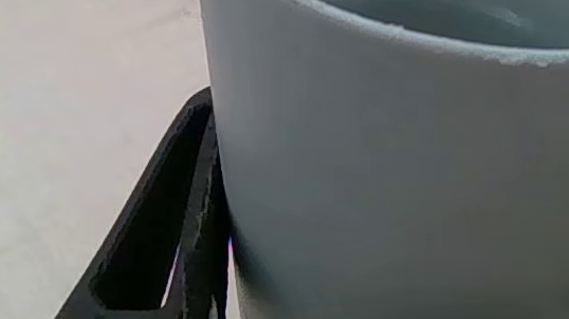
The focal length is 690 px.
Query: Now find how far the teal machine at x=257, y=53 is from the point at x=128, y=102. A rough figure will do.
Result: No teal machine in view, so I can't say.
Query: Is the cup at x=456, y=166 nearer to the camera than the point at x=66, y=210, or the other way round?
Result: The cup at x=456, y=166, it seems.
